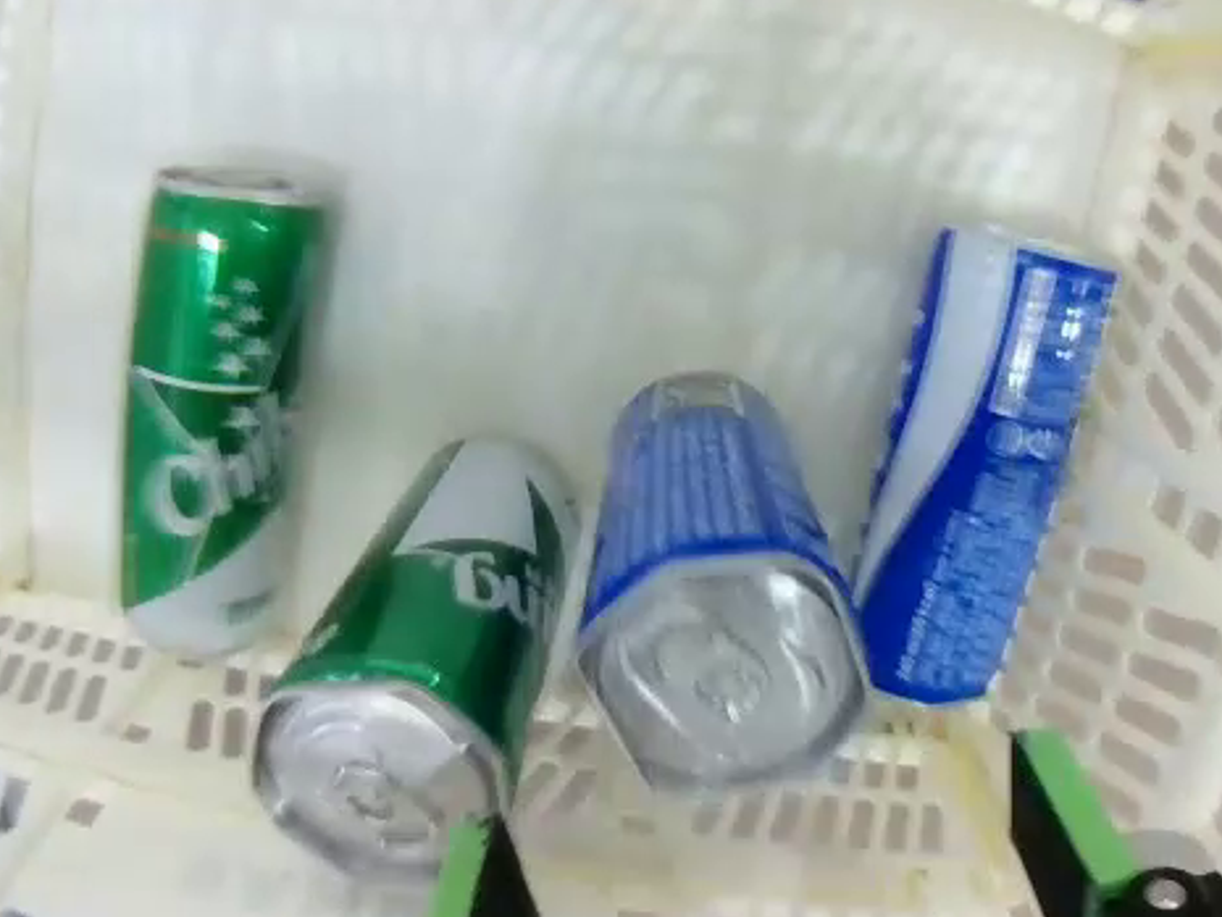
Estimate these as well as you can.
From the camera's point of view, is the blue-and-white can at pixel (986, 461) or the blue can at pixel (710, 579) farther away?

the blue-and-white can

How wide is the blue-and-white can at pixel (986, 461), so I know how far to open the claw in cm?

4.8 centimetres

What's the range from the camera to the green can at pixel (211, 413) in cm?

22.0 centimetres

